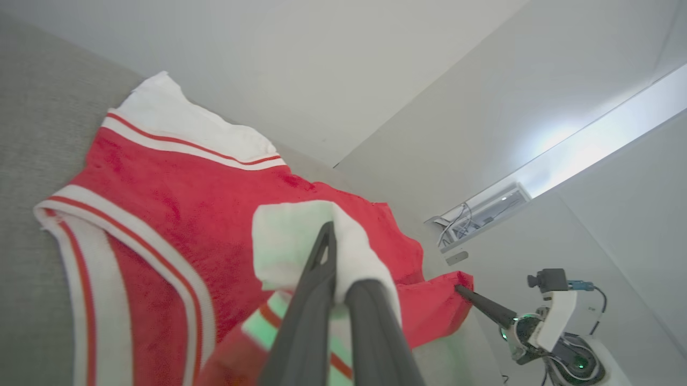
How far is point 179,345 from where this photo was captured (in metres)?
0.148

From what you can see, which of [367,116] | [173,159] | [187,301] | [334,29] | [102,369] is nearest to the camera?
[102,369]

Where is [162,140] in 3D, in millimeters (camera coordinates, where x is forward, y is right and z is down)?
(225, -154, -37)

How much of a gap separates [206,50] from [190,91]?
3.22 inches

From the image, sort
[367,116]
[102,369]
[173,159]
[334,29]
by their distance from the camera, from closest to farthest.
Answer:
1. [102,369]
2. [173,159]
3. [334,29]
4. [367,116]

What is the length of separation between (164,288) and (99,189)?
0.254 feet

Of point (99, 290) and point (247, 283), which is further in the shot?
point (247, 283)

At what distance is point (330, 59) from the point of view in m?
0.500

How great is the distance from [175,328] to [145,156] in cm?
13.2

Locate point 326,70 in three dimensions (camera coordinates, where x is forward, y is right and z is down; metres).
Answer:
(0.515, -0.029, -0.222)

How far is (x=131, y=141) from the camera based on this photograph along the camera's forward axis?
203 millimetres

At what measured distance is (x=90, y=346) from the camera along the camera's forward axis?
121 millimetres

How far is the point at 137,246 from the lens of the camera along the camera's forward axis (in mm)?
161

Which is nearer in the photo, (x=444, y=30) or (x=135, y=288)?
(x=135, y=288)

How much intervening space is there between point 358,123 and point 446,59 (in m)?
0.246

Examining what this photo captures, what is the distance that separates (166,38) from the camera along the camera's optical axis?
383 mm

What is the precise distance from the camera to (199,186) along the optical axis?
22.3 centimetres

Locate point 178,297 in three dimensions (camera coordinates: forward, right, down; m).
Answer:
(0.162, -0.102, 0.072)

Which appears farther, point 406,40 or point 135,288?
point 406,40

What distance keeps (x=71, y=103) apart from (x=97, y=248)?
5.03 inches

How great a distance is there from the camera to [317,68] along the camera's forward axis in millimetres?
505

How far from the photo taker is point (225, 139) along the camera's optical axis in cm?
28.5

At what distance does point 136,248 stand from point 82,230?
0.096 ft
